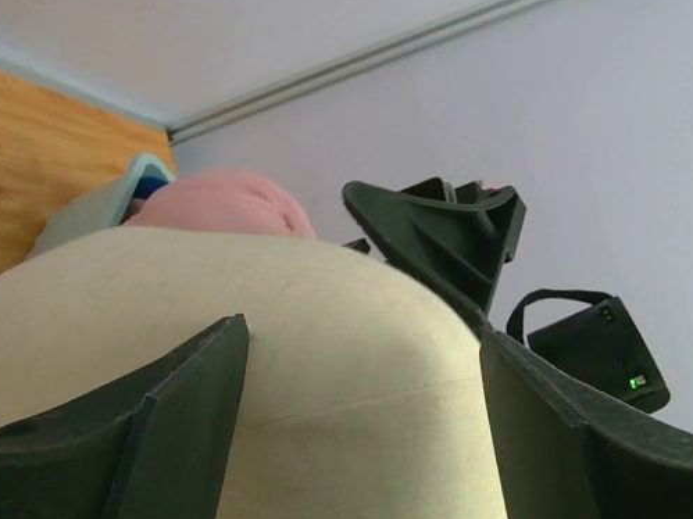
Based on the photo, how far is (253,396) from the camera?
0.476 feet

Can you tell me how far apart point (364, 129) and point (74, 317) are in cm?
76.5

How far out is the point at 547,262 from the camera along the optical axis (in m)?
0.811

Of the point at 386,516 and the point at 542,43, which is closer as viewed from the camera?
the point at 386,516

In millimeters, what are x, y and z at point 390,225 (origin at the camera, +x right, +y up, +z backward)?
(18, 14, -223)

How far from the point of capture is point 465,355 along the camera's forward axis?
0.514 feet

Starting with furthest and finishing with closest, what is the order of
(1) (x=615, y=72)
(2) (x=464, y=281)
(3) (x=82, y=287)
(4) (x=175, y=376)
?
(1) (x=615, y=72)
(2) (x=464, y=281)
(3) (x=82, y=287)
(4) (x=175, y=376)

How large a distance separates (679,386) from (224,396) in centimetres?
83.1

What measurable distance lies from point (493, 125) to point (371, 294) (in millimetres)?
743

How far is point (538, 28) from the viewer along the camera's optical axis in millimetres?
813

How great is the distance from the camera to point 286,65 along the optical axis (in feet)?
2.845

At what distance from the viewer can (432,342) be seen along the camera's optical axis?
0.153 meters

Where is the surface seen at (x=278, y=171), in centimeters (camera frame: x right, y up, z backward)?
(-11.6, 15.1, -93.8)

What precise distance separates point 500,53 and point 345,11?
25.3 centimetres

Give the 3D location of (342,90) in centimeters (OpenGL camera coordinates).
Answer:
(-0.7, 28.1, -90.5)

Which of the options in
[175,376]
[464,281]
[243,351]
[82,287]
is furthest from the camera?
[464,281]

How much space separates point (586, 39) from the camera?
0.793 m

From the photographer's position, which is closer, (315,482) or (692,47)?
(315,482)

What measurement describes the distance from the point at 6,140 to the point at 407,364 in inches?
24.34

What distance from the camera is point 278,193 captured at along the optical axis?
46.3 cm

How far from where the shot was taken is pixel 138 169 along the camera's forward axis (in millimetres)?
566

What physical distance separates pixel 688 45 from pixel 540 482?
0.877 m

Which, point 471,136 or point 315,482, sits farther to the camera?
point 471,136
